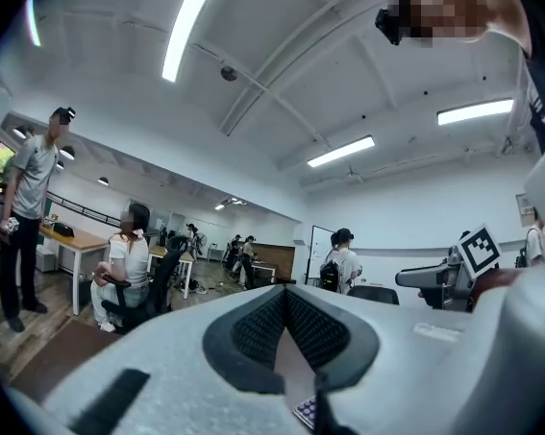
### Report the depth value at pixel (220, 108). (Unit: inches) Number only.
90.7

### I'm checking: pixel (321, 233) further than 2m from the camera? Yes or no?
yes

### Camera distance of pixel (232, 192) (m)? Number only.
2.873

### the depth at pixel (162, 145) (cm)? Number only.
208.0

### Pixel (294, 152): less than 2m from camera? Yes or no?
no

